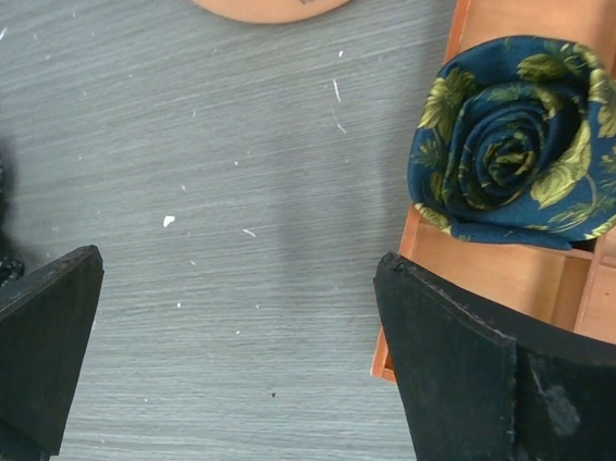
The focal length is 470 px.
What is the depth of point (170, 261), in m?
0.355
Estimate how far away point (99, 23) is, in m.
0.387
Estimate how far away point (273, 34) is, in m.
0.335
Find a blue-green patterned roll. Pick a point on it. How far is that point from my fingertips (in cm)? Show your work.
Where the fingertips would meet: pixel (235, 263), depth ≈ 14.9 cm
Blue-green patterned roll: pixel (531, 157), depth ≈ 22.5 cm
Ahead = object depth − fingertip depth = 22.5 − 14.9 = 7.6 cm
Right of the fingertips ≈ 14.1 cm
Down from the fingertips ≈ -4.1 cm
Distance = √(ahead² + right² + down²) = √(7.6² + 14.1² + (-4.1)²) = 16.5 cm
